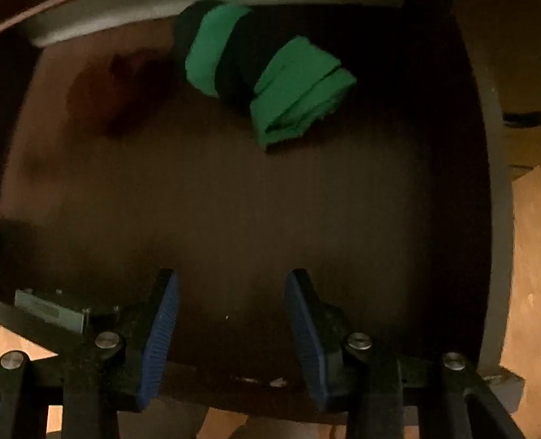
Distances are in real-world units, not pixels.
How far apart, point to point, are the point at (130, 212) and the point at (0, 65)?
around 23.5 cm
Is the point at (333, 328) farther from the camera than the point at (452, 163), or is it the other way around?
the point at (452, 163)
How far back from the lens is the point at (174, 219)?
around 20.4 cm
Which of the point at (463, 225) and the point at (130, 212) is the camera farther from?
the point at (130, 212)
